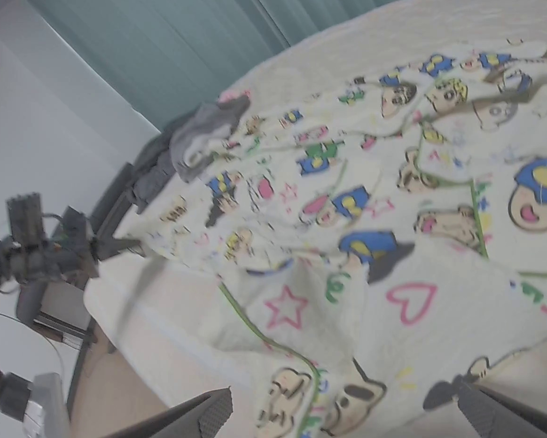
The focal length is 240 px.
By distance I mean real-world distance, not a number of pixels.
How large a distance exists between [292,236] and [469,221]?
139 mm

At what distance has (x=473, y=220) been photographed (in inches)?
4.33

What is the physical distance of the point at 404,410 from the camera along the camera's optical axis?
0.256 ft

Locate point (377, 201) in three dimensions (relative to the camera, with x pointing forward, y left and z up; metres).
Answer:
(0.171, -0.076, 0.015)

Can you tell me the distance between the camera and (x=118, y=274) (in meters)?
0.57

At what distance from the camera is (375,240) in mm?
147

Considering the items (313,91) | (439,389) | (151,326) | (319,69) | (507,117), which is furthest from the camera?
(319,69)

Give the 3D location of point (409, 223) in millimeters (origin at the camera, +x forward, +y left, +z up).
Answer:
(140, -86, -1)

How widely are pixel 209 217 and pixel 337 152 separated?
19.6 cm

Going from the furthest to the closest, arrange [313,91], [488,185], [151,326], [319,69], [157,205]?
[157,205] > [319,69] > [313,91] > [151,326] > [488,185]

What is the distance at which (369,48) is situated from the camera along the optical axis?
467mm

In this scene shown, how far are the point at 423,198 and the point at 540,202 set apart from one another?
0.244 feet

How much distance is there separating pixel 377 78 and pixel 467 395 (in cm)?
33.6

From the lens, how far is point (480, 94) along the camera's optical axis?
147mm

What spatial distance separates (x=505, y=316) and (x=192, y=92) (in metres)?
2.47

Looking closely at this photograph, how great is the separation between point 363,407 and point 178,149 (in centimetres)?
60.1

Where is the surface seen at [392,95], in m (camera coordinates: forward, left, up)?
(0.230, -0.117, 0.137)

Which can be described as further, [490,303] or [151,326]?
[151,326]

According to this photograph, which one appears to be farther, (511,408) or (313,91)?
(313,91)

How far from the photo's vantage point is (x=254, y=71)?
1338 millimetres

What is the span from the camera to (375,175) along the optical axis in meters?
0.19

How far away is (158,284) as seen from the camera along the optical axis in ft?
1.17

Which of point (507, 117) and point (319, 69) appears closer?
point (507, 117)
